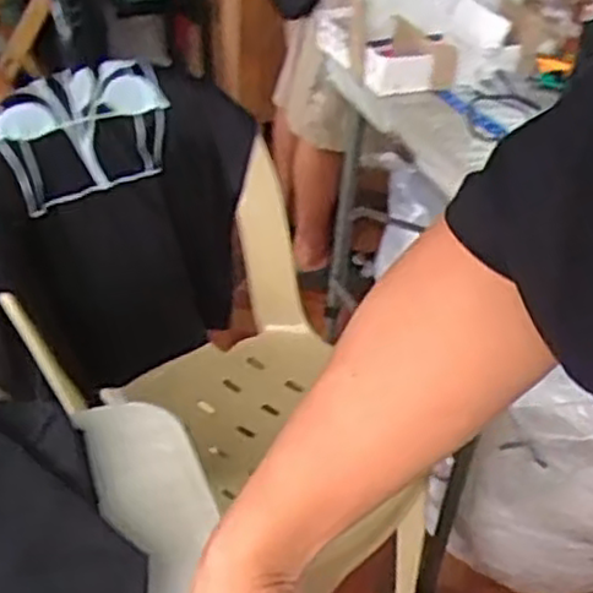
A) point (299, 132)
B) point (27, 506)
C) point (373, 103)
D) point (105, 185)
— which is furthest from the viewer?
point (299, 132)

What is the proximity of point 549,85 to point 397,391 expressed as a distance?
0.970m

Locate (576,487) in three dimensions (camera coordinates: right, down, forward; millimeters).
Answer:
(344, 234, 1028)

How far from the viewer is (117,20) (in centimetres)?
223.6

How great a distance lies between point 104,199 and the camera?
3.479 ft

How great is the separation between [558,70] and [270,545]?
1.027 metres

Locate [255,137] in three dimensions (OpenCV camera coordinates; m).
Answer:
(-0.055, -0.211, 1.150)

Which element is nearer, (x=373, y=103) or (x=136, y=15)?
(x=373, y=103)

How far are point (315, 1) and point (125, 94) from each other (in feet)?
2.328

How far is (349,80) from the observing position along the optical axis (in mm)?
1232

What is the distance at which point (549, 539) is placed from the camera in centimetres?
113.6

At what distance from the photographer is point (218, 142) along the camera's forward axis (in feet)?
3.723

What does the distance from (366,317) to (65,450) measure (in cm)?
29.3

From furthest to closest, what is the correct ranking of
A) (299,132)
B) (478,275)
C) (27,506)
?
(299,132)
(27,506)
(478,275)

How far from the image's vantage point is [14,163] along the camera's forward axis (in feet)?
3.161

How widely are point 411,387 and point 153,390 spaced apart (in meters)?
0.767

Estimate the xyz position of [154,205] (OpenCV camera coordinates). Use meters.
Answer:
(-0.184, -0.118, 1.118)

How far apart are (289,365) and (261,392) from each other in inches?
2.30

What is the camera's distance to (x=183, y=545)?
0.557 m

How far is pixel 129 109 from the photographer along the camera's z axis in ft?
3.457

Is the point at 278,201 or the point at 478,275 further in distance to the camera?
the point at 278,201

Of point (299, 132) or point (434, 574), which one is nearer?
point (434, 574)

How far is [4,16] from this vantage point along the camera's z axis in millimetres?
2547
